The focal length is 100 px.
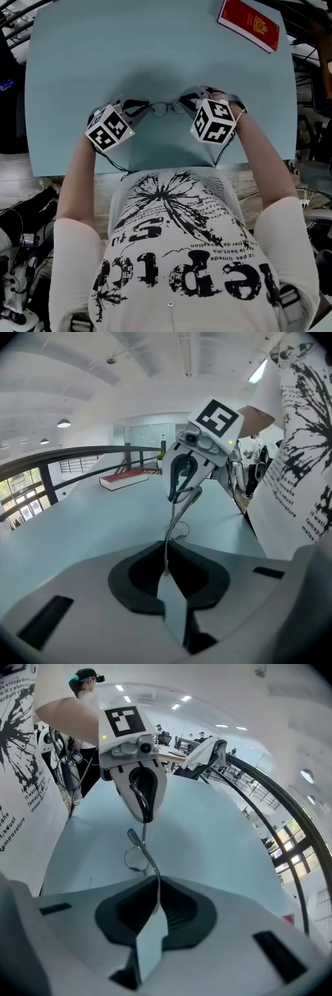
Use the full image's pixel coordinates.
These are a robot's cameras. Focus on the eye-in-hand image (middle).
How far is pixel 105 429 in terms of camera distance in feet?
10.70

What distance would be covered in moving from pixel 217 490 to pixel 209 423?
1.575 feet

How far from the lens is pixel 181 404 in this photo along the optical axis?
7.900ft

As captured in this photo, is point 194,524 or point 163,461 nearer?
point 163,461

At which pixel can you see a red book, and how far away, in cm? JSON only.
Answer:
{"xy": [125, 480], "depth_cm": 53.6}

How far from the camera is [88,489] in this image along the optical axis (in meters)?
0.52

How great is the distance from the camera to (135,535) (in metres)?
0.24

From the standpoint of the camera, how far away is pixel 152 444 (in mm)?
4949

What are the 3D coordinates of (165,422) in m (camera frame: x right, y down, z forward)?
(-0.016, -3.943, 4.303)

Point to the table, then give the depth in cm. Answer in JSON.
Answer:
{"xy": [76, 526], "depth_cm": 24.0}

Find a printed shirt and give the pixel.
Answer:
(322, 449)

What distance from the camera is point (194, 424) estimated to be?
0.449 feet

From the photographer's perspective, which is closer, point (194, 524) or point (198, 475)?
point (198, 475)

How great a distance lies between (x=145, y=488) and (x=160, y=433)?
5.34 m

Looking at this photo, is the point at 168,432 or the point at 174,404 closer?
the point at 174,404

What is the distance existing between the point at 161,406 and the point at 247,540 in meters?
4.03

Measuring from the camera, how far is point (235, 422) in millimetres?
107

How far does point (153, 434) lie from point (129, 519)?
18.623 feet

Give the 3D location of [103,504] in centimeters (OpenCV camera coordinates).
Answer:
(-26.0, 3.0, 36.5)

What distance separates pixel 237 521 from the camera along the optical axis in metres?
0.28

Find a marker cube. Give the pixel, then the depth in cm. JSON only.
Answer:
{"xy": [215, 419], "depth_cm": 11.9}

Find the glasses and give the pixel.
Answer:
(172, 524)
